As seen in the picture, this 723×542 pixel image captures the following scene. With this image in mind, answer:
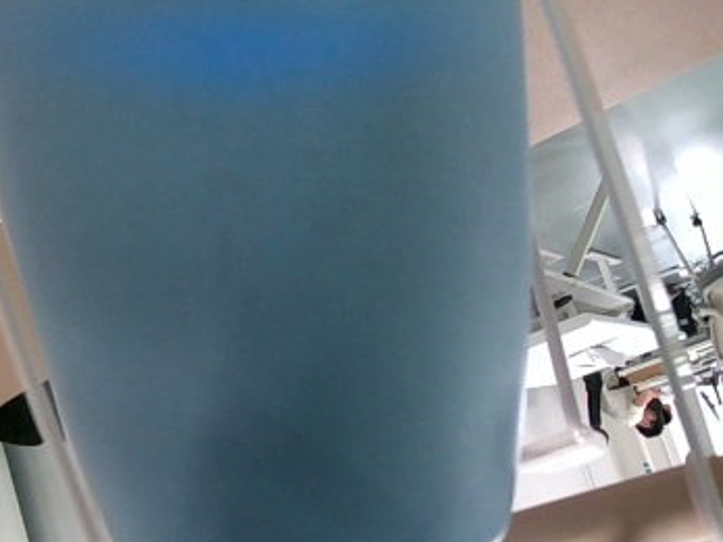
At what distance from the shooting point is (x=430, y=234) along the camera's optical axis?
0.099m

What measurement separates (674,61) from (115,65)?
36.7 centimetres

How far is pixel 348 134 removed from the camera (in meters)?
0.094

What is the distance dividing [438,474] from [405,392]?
0.012 m

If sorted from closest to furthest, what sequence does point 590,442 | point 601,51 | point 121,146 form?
point 121,146 → point 590,442 → point 601,51

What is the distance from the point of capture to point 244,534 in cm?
9.7

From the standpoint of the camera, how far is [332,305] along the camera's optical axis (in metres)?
0.095

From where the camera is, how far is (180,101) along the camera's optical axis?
0.302 ft

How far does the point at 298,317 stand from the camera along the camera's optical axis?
0.094 metres

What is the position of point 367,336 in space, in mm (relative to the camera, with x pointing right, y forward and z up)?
(1, 96, -8)

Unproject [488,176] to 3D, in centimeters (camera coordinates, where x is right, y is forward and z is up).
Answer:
(1.6, 10.5, 1.2)

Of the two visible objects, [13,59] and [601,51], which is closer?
[13,59]

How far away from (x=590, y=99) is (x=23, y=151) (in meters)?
0.101

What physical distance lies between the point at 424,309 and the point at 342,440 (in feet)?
0.062

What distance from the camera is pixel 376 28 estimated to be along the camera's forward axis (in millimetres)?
95

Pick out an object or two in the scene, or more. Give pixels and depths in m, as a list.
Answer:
- wooden rod (634,522): 0.133 m
- cup (257,234): 0.093 m

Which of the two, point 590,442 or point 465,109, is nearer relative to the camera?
point 465,109

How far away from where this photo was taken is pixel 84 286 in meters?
0.099
